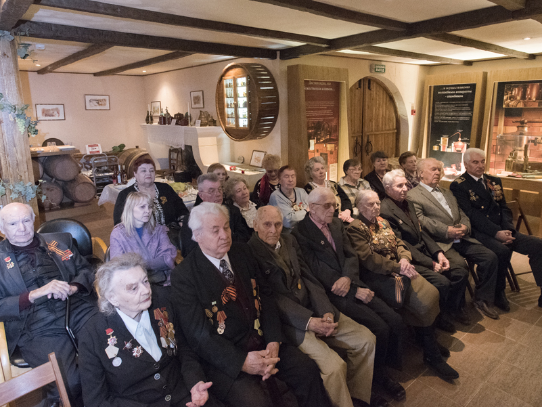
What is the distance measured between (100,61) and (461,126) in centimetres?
691

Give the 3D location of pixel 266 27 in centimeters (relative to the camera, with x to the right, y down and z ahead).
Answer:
(-4, -185, 404)

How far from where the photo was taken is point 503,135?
18.8 ft

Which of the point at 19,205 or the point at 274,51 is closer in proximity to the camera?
the point at 19,205

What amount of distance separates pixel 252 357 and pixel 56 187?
6.05 meters

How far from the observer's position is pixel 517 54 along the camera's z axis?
18.9ft

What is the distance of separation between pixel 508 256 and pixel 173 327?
3.21 m

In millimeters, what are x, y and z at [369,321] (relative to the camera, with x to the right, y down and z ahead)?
(677, 806, 2613)

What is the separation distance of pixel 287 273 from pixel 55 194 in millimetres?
5729

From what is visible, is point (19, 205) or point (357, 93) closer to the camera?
point (19, 205)

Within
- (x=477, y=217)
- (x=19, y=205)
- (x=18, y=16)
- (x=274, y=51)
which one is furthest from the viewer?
(x=274, y=51)

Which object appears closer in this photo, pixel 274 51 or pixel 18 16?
pixel 18 16

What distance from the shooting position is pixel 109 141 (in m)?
10.8

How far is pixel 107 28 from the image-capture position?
4134 millimetres

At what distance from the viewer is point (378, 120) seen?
7.27 m

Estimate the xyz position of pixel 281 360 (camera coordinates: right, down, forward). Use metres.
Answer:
(0.06, 0.91, 2.23)

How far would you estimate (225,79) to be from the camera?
570 centimetres

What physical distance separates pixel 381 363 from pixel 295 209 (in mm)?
1645

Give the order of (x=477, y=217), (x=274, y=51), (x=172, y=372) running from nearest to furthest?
(x=172, y=372) → (x=477, y=217) → (x=274, y=51)

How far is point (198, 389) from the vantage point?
1898 millimetres

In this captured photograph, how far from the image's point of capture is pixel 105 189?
5.63 m

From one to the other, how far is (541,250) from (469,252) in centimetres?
69

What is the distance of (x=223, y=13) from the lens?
344cm
